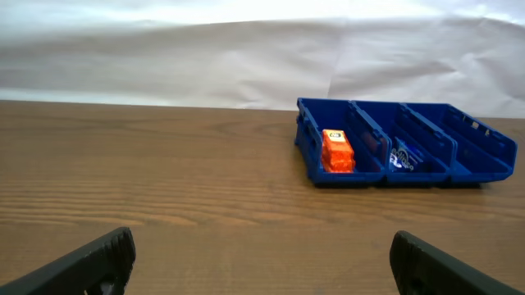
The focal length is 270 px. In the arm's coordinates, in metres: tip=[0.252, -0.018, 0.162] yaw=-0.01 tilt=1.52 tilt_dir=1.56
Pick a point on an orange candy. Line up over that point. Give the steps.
Orange candy: at (338, 162)
Spot straight below the gripper: below the image
Offset right in the image ≈ 0.118 m
Offset up in the image ≈ 0.282 m
Image right, in the arm's axes = (cos(yaw), sin(yaw)) = (cos(-0.01), sin(-0.01)) = (1.000, -0.010)
Image up, in the arm's axes = (-sin(yaw), cos(yaw)) = (0.010, 1.000)
Move = offset right × image right + offset up × image up = 0.118 × (1.000, -0.010) + 0.282 × (0.010, 1.000) = (0.121, 0.281) m
Target = tip + move = (0.252, -0.018) + (0.121, 0.281) = (0.373, 0.263) m
Distance to move = √(0.121² + 0.281²) = 0.306 m
Lined up before the move (within 0.02 m)? 0.306 ≥ 0.02, so no
